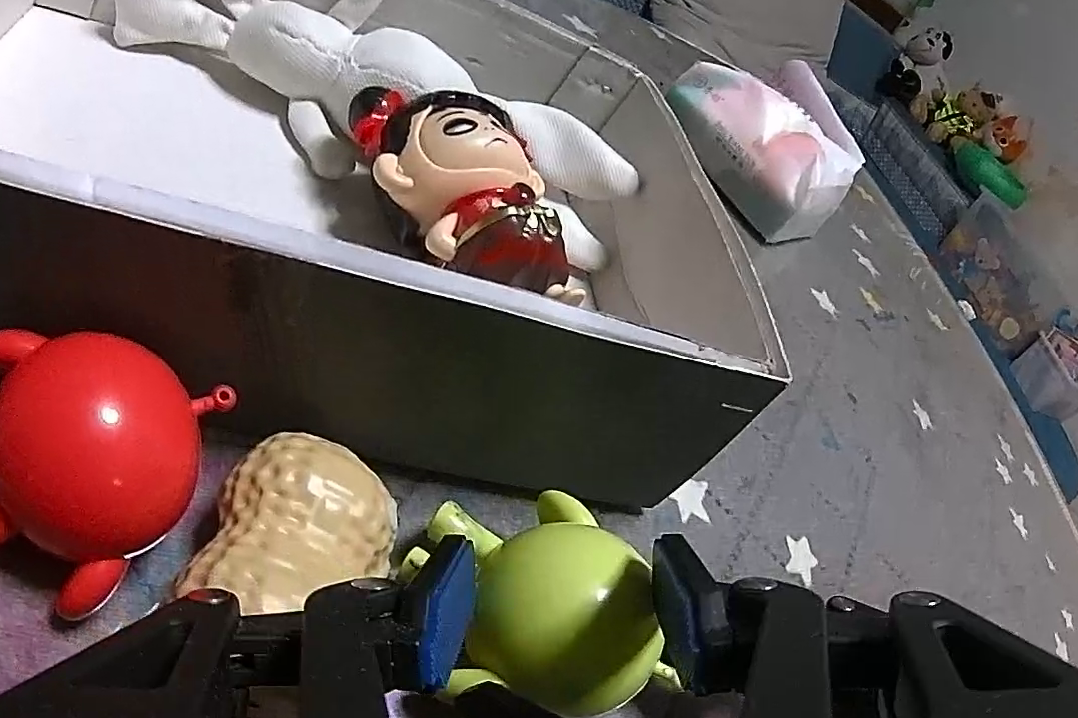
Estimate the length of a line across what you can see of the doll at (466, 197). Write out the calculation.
Real size ≈ 5.3 cm
Edge pixels: (393, 229), (534, 169)
Size in the image = √((534 - 393)² + (229 - 169)²) = 153 px
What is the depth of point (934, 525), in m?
0.367
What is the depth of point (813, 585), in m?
0.281
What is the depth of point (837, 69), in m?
2.176
